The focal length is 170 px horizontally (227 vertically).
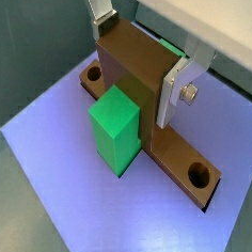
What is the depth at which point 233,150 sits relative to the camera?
0.585 feet

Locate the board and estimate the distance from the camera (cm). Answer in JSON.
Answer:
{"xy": [57, 169], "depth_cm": 16.9}

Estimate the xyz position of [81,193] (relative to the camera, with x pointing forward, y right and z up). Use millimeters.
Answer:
(159, -42, -48)

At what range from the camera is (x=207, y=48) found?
88mm

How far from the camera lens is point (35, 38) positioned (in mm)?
252

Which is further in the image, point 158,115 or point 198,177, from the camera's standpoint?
point 198,177

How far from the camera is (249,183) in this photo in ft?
0.534

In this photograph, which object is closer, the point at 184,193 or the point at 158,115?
the point at 158,115

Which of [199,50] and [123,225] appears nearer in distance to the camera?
[199,50]

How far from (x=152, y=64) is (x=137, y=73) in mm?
12

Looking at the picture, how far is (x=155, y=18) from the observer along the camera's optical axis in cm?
35.2

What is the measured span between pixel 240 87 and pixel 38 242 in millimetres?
350

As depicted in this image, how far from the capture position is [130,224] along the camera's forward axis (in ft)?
0.484

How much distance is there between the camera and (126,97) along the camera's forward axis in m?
0.140

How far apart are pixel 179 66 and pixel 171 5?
4.0 cm

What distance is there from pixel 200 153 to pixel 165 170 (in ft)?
0.141

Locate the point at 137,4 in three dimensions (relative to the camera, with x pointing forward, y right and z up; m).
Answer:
(0.371, 0.025, 0.206)

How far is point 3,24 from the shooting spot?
21.9 centimetres
